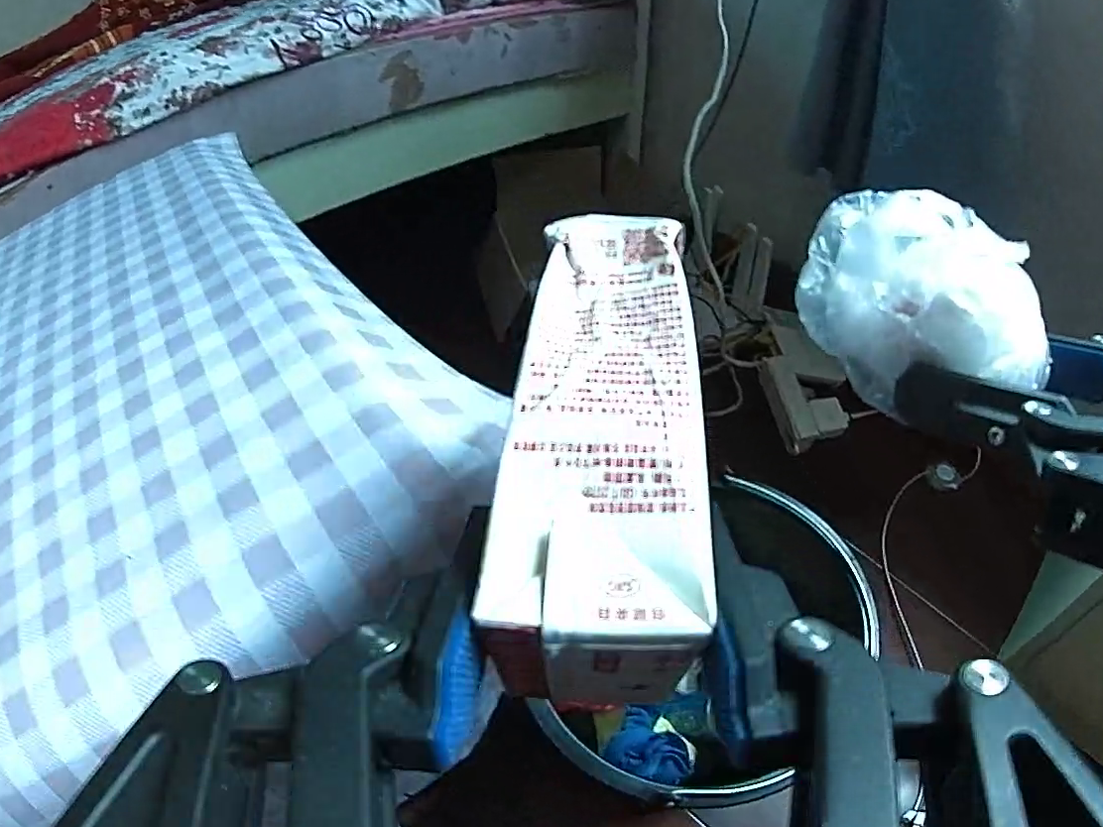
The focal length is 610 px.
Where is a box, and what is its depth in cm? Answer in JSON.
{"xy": [594, 593], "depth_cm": 8.6}
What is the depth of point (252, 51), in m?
0.541
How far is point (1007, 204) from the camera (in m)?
0.505
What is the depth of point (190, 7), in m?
0.988
